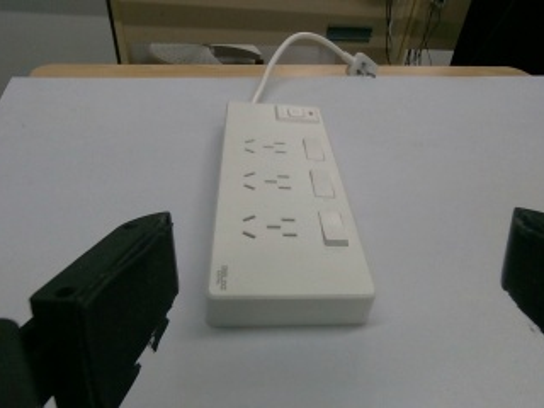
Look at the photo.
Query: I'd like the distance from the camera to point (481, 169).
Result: 33.8 cm
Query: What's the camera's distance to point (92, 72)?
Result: 47.1 cm
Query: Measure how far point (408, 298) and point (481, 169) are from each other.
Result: 19.3 cm
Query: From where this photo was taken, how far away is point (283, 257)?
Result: 20.1 cm
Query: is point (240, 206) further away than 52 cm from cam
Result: No
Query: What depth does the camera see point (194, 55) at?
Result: 191.5 cm
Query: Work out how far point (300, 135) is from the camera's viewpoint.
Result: 30.5 cm
